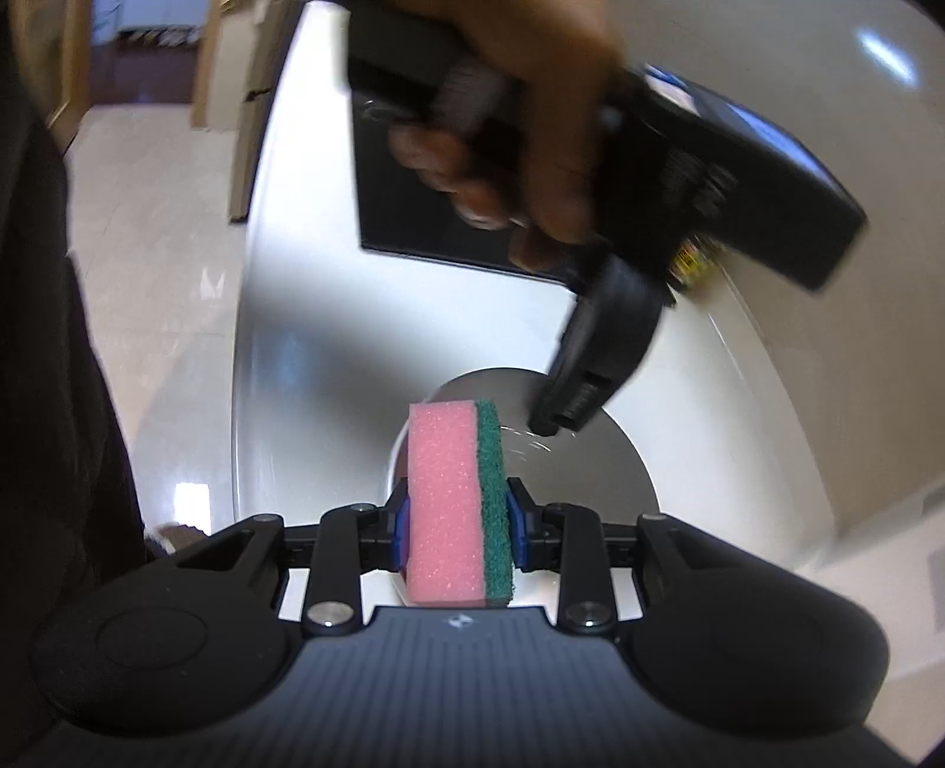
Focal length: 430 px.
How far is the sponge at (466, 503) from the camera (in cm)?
12.0
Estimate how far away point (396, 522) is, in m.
0.103
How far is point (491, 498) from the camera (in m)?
0.119
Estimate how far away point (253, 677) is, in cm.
4.0
